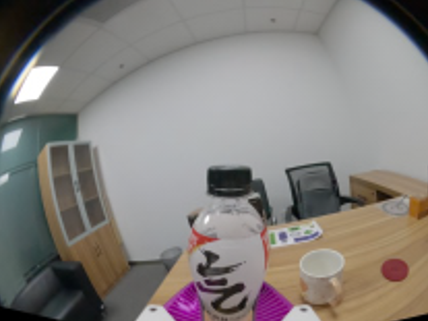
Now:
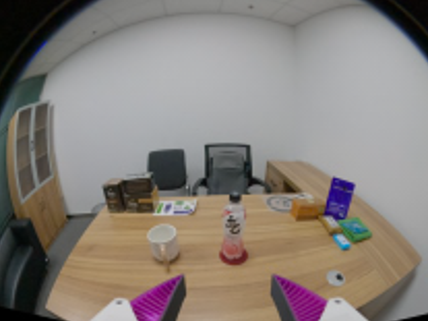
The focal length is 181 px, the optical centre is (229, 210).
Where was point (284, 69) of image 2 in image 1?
[330, 78]
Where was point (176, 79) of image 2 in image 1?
[234, 106]
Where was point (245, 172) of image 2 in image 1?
[334, 191]
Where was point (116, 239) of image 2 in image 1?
hidden
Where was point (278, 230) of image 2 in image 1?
[412, 233]
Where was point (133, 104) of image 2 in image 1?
[193, 138]
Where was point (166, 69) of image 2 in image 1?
[219, 97]
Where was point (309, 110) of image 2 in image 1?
[368, 115]
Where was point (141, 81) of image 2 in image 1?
[196, 113]
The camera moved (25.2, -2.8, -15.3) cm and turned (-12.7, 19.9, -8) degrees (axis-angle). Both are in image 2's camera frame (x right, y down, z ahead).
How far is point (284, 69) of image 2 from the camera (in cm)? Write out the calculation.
Match in image 1: (330, 78)
Lens distortion: too large to triangulate
Estimated depth ~ 149.0 cm
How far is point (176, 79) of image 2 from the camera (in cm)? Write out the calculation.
Match in image 1: (234, 106)
Lens distortion: too large to triangulate
Estimated depth ~ 142.2 cm
